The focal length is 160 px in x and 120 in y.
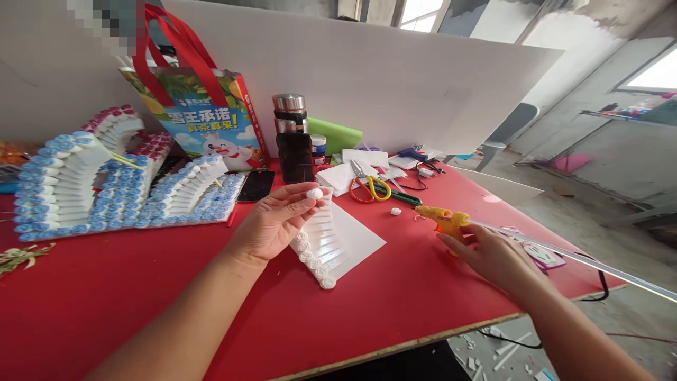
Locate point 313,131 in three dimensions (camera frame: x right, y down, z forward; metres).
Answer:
(-0.070, -0.239, 0.498)

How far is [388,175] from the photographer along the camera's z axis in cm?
49.5

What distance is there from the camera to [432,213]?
1.046 ft

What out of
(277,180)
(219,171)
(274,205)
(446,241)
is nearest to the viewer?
(274,205)

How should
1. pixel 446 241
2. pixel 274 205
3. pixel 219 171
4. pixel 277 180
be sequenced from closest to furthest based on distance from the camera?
pixel 274 205 → pixel 446 241 → pixel 219 171 → pixel 277 180

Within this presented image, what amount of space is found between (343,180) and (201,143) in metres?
0.351

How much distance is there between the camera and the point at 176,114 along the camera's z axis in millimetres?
314

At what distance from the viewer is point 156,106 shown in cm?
30.2

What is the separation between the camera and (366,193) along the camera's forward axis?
0.418 metres

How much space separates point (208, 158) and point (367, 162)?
40.6 centimetres

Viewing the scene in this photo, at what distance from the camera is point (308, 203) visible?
0.663 ft

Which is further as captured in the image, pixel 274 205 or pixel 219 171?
pixel 219 171

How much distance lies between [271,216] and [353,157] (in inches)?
15.75

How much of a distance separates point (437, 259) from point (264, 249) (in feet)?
0.964

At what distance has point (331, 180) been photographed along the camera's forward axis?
17.01 inches

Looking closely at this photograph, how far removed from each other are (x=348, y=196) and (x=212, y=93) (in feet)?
1.241

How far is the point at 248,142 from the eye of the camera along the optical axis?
0.396m

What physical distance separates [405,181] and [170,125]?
58.6cm

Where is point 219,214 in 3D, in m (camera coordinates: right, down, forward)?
(-0.231, 0.062, 0.322)

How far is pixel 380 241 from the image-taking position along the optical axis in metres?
0.305

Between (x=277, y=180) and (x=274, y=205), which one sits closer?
(x=274, y=205)

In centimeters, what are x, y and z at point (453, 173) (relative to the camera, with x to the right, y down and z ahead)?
(39.5, -7.9, 55.3)
